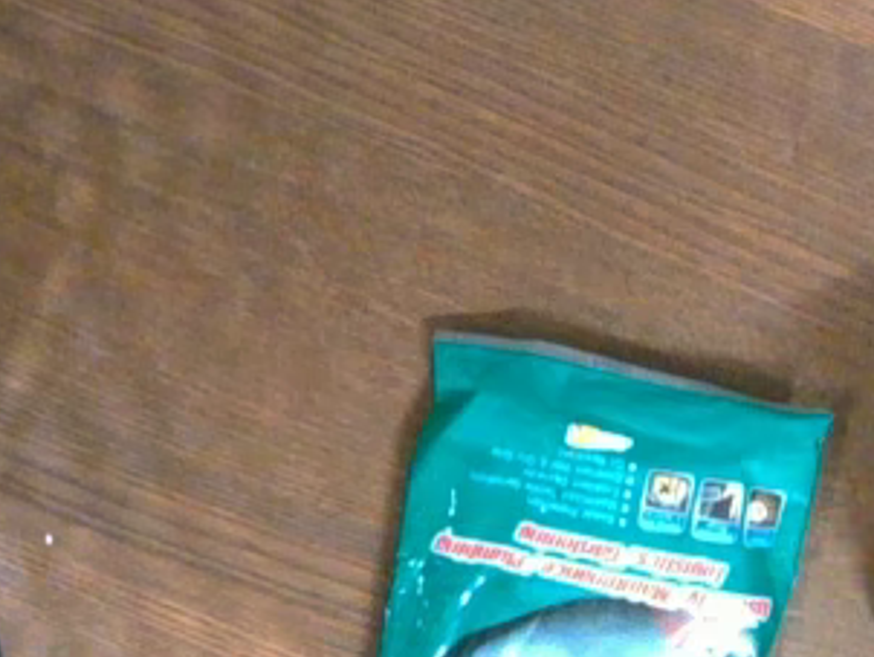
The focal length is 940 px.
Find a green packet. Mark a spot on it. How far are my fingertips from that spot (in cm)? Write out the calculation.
Where the fingertips would meet: pixel (457, 620), depth ≈ 9.5 cm
Green packet: pixel (614, 484), depth ≈ 31.4 cm
Forward = object depth - fingertip depth = 31.4 - 9.5 = 21.9 cm
Right of the fingertips ≈ 5.0 cm
Down from the fingertips ≈ 3.2 cm
Distance = √(forward² + right² + down²) = √(21.9² + 5.0² + 3.2²) = 22.7 cm
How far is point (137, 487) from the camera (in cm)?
33.0
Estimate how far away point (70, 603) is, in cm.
32.5
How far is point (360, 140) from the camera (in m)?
0.346
